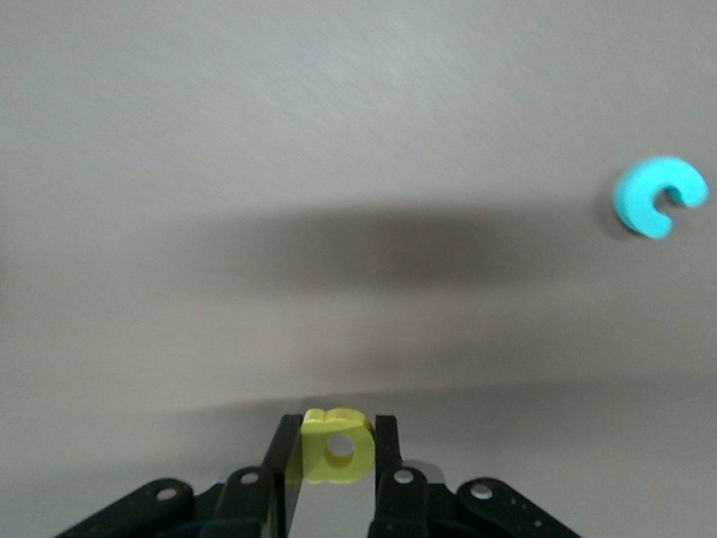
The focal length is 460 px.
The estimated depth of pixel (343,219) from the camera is 16 cm.
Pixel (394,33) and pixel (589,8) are 6 cm apart.
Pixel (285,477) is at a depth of 13 cm.
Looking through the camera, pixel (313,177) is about 15 cm away.
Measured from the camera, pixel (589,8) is 14 cm away.
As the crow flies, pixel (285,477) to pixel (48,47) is 16 cm.
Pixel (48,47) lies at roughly 15 cm from the camera.
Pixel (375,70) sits 15 cm from the camera.
